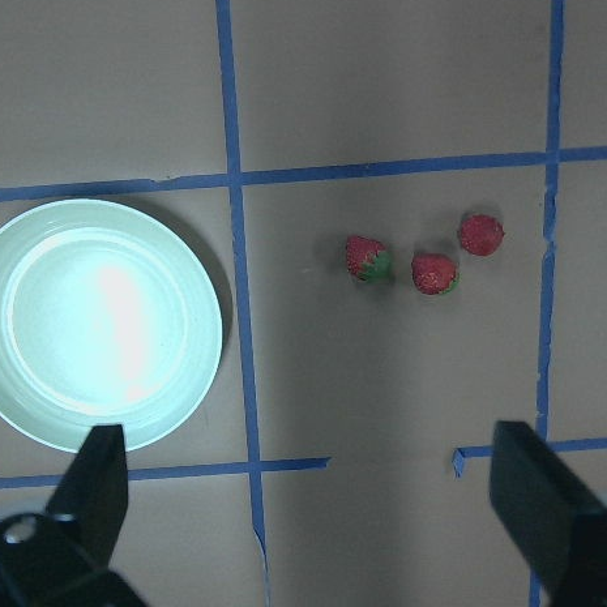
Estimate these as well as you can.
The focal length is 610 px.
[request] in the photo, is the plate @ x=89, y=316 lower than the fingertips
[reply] no
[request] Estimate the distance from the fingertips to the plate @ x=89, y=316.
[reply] approx. 35.1 centimetres
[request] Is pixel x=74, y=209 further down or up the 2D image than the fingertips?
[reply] up
